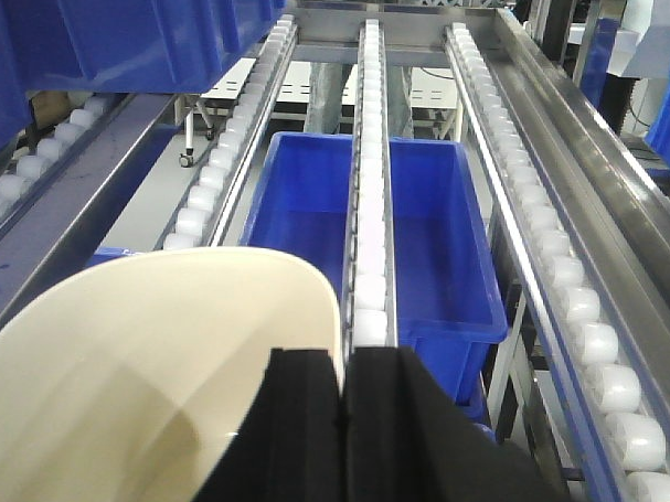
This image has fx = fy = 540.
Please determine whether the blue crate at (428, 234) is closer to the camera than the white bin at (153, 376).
Nope
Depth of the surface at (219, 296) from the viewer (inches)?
About 10.0 in
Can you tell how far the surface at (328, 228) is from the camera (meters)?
About 1.114 m
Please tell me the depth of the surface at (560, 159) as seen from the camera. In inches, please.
About 22.2 in
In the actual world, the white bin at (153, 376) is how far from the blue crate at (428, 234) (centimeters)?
About 86.6 cm
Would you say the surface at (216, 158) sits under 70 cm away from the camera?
Yep
